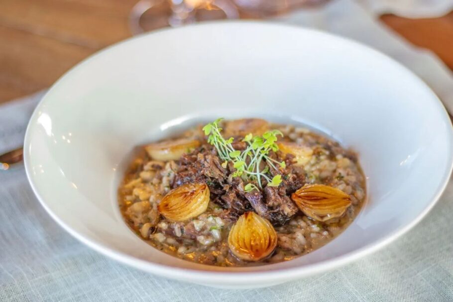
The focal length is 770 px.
is the surface at (331, 76) more distant from the lens than the golden browned onion at (321, 201)
Return a boolean.
true
is the herb garnish more distant from the lens than the surface at (426, 73)
Return a boolean.
false
What is the distance between the camera and the risotto, in cm?
44.3 cm
The surface at (426, 73) is how far from the surface at (145, 188), in cm?
24.8 cm
